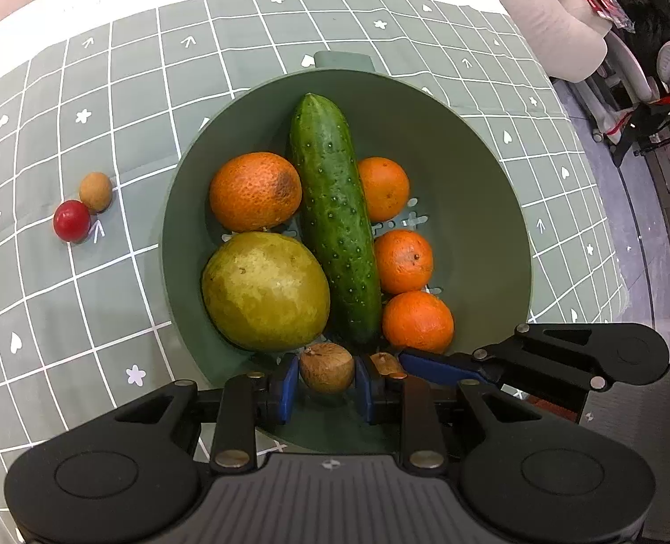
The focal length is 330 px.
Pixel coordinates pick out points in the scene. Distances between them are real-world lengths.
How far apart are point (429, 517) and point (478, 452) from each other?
2.1cm

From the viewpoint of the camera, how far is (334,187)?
0.17m

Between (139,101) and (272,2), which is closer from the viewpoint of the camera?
(139,101)

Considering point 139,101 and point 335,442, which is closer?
point 335,442

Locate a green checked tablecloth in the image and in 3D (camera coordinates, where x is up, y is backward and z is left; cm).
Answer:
[85, 298], at (-1.6, -17.0, 16.3)

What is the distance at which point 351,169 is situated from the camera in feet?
0.56

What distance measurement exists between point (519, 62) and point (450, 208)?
32.1cm

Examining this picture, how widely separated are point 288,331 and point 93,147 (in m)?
0.20

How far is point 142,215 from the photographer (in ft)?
0.62

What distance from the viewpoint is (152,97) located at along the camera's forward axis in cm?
19.8

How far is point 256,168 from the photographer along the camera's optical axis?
145 millimetres

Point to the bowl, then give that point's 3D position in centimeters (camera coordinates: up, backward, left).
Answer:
(466,187), at (5.6, -20.0, -8.6)

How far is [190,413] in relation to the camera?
0.269 feet

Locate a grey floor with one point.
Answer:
[640, 235]

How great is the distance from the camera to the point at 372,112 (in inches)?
7.07

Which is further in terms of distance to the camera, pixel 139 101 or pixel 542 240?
pixel 542 240

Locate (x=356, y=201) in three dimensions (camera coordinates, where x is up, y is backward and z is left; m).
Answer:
(0.038, -0.174, -0.012)

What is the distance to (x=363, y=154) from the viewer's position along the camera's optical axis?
0.672 feet

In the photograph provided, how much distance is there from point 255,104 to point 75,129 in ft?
0.54

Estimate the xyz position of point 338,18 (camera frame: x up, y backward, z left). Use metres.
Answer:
(0.251, -0.257, -0.004)
